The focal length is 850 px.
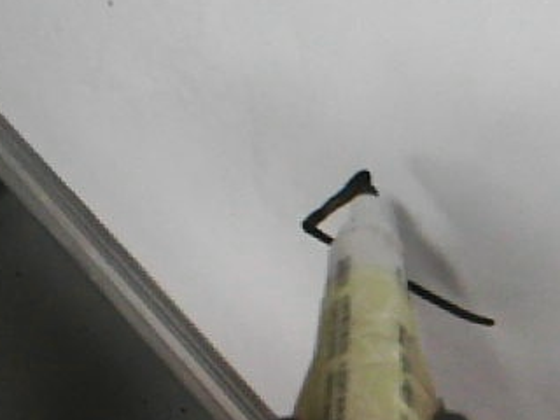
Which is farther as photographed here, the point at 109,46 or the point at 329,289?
the point at 109,46

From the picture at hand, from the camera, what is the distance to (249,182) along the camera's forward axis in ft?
0.773

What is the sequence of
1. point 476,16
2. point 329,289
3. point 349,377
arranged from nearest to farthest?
point 349,377, point 329,289, point 476,16

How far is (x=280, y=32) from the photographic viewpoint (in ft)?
0.705

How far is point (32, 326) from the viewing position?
1.242 m

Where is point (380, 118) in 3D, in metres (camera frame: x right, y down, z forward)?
(0.023, -0.021, 0.200)

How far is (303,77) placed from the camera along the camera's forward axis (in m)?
0.213

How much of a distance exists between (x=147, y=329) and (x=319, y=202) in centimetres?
8.8

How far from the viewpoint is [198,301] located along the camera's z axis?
0.264 m

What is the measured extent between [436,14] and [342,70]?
0.030 m

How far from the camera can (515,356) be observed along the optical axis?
0.617 feet

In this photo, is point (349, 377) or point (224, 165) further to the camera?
point (224, 165)

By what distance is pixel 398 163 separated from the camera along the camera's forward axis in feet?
0.653

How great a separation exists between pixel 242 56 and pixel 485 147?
2.93 inches

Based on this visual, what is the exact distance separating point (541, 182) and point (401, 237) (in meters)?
0.040

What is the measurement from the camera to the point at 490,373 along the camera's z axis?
19.4 centimetres

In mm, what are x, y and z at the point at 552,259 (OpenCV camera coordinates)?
(58, 10, 176)

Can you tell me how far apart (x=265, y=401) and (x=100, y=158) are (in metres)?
0.094

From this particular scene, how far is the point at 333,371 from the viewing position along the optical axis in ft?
0.409

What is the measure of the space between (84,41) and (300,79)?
0.287 ft

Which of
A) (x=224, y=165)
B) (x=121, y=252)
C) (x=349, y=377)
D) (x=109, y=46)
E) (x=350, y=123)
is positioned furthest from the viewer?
(x=121, y=252)

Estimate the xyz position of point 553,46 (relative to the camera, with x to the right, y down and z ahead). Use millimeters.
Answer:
(54, -32, 166)

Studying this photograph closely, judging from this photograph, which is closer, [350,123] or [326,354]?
[326,354]
